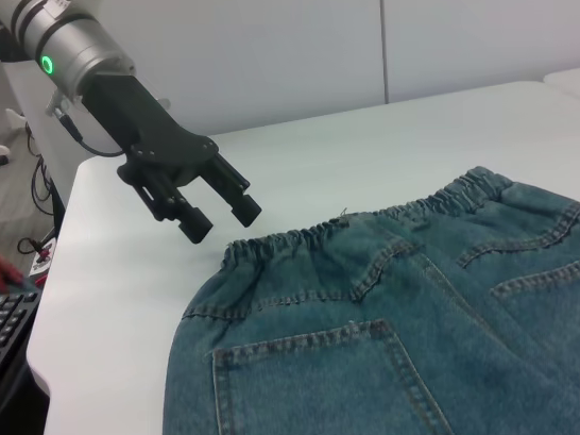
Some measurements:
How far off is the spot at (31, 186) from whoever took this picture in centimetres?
271.0 cm
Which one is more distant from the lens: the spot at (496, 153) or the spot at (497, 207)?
the spot at (496, 153)
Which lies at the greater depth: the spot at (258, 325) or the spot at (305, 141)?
the spot at (305, 141)
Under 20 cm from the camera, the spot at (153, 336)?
no
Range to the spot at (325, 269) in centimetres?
48.1 cm
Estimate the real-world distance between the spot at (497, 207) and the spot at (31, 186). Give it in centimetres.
252.0 cm
